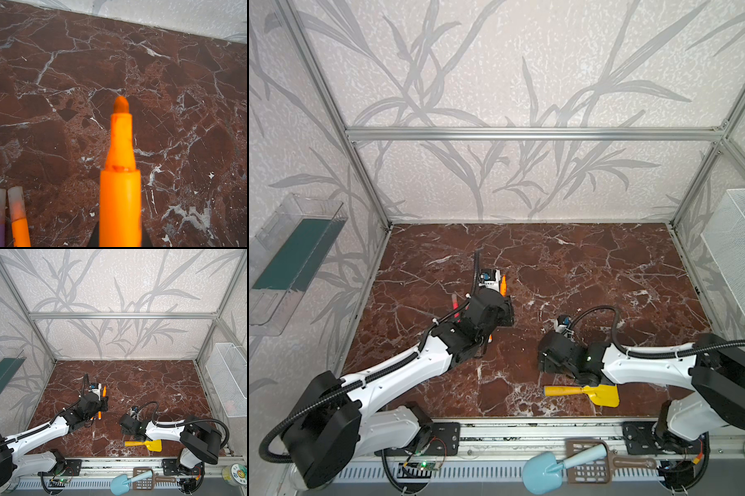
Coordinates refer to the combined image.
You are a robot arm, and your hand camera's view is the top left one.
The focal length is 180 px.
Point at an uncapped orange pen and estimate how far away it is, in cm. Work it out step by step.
Position in the image: (120, 191)
Edges: (100, 193), (141, 193)
Size in the image = 141 - 100 = 41 px
Actual size ≈ 1.4 cm
Depth = focal length · actual size / size in the image = 180 · 1.4 / 41 = 6.1 cm
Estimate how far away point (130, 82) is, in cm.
36.9
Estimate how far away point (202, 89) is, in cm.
43.1
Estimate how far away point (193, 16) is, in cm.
54.5
